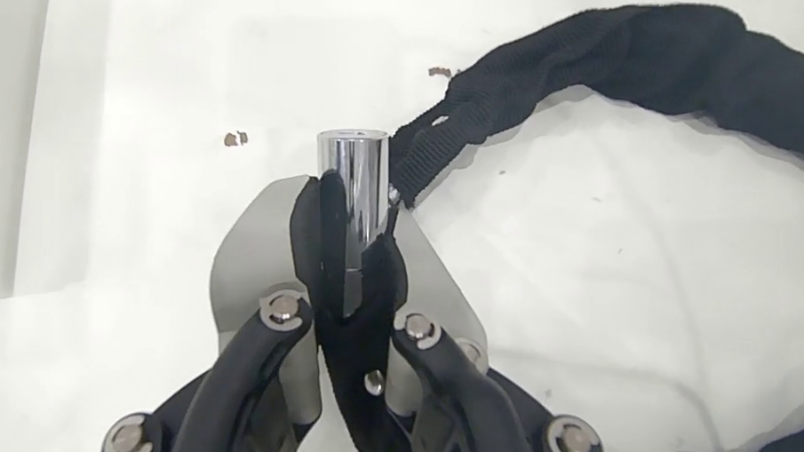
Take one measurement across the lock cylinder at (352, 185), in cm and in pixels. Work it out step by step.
Actual size ≈ 3.6 cm
Opposite edges: (351, 128), (355, 267)
Size in pixels = √((355 − 351)² + (267 − 128)²) = 139 px
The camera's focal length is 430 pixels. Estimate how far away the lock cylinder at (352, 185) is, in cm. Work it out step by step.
Distance from the camera = focal length × actual size / size in pixels = 430 × 3.6 / 139 = 11.1 cm
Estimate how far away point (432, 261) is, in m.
0.11
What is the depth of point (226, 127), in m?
0.16
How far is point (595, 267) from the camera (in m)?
0.13
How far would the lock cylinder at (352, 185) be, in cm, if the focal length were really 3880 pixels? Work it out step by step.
Distance from the camera = focal length × actual size / size in pixels = 3880 × 3.6 / 139 = 100.5 cm
